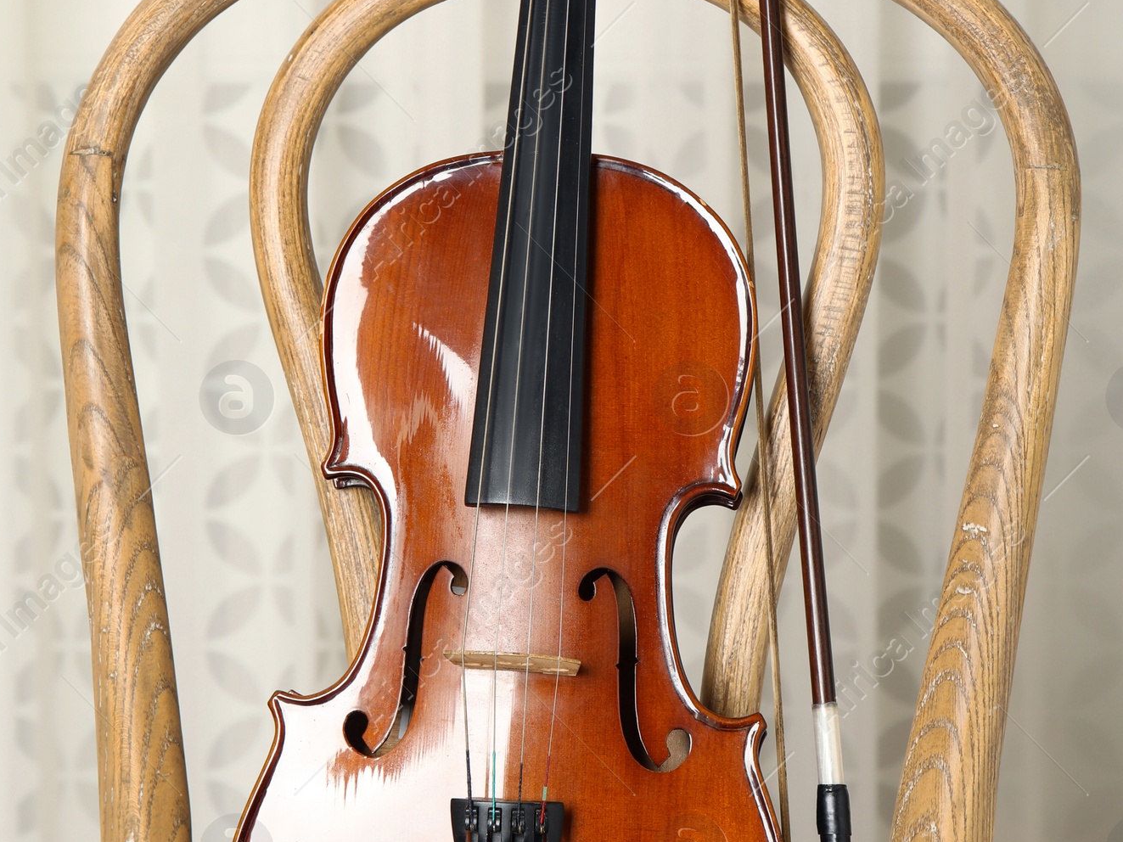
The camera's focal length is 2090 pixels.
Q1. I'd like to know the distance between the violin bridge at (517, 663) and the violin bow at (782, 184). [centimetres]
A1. Approximately 20.7 centimetres.

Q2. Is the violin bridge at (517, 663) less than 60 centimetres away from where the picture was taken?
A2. No.

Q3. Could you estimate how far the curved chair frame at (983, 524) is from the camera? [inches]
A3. 32.3 inches from the camera.

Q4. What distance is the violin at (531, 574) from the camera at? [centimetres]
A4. It's roughly 81.5 centimetres from the lens.

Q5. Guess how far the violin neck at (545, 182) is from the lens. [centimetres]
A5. About 84.0 centimetres.

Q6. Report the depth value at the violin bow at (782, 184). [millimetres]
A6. 781 millimetres from the camera.

